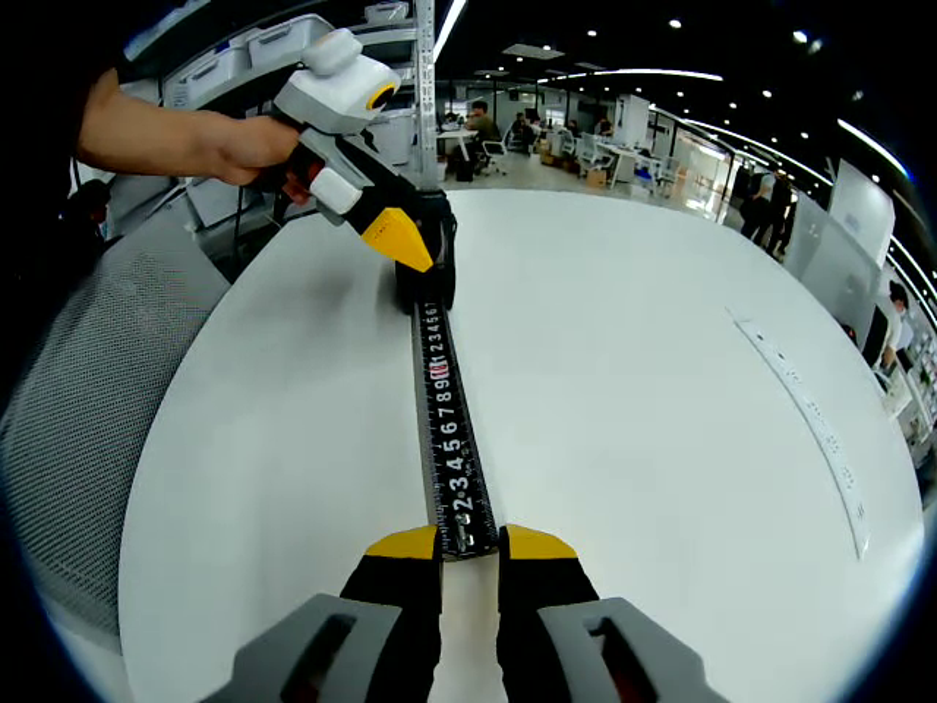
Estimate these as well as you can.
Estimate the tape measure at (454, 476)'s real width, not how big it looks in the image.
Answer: Side to side, the width of the tape measure at (454, 476) is about 2.3 centimetres.
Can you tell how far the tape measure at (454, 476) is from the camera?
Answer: The tape measure at (454, 476) has a depth from the camera of 12.5 centimetres.
